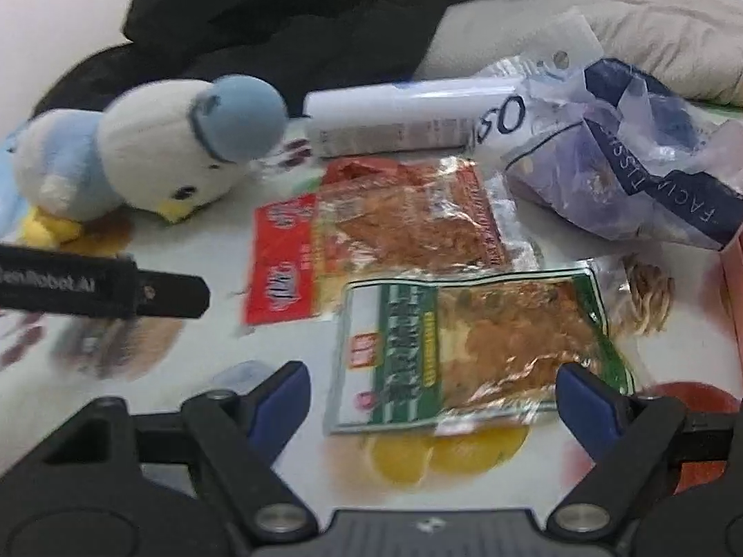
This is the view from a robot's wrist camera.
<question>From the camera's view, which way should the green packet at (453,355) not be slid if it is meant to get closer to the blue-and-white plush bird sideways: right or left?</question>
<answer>right</answer>
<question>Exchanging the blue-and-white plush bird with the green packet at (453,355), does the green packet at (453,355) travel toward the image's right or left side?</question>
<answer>left</answer>
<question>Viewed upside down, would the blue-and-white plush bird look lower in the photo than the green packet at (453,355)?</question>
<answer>yes</answer>
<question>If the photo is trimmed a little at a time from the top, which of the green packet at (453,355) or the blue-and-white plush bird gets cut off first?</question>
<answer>the blue-and-white plush bird</answer>
